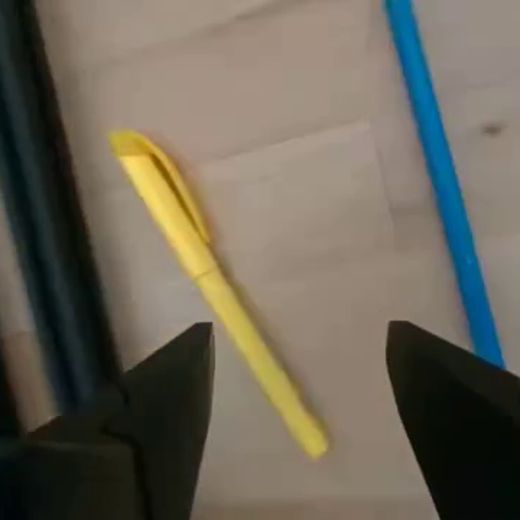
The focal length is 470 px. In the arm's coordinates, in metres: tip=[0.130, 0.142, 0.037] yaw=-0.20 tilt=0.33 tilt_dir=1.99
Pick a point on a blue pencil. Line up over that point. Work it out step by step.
Blue pencil: pixel (439, 188)
Spot straight below the gripper: (322, 308)
Error right in the picture ≈ 0.036 m
Error up in the picture ≈ 0.040 m
Picture right, in the arm's axes = (cos(yaw), sin(yaw)) = (cos(-0.20), sin(-0.20)) = (0.980, -0.199)
Picture up, in the arm's axes = (-sin(yaw), cos(yaw)) = (0.199, 0.980)
Move = error right · picture right + error up · picture up = 0.036 · (0.980, -0.199) + 0.040 · (0.199, 0.980) = (0.043, 0.032) m
Goal = tip + move = (0.130, 0.142) + (0.043, 0.032) = (0.173, 0.174) m
Length of the move = √(0.043² + 0.032²) = 0.054 m
Lined up before moving (within 0.02 m)? 0.054 ≥ 0.02, so no
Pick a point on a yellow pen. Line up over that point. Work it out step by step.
Yellow pen: pixel (215, 296)
Spot straight below the gripper: (322, 308)
Error right in the picture ≈ -0.036 m
Error up in the picture ≈ 0.004 m
Picture right, in the arm's axes = (cos(yaw), sin(yaw)) = (cos(-0.20), sin(-0.20)) = (0.980, -0.199)
Picture up, in the arm's axes = (-sin(yaw), cos(yaw)) = (0.199, 0.980)
Move = error right · picture right + error up · picture up = -0.036 · (0.980, -0.199) + 0.004 · (0.199, 0.980) = (-0.034, 0.011) m
Goal = tip + move = (0.130, 0.142) + (-0.034, 0.011) = (0.096, 0.153) m
Length of the move = √((-0.034)² + 0.011²) = 0.036 m
Lined up before moving (within 0.02 m)? 0.036 ≥ 0.02, so no
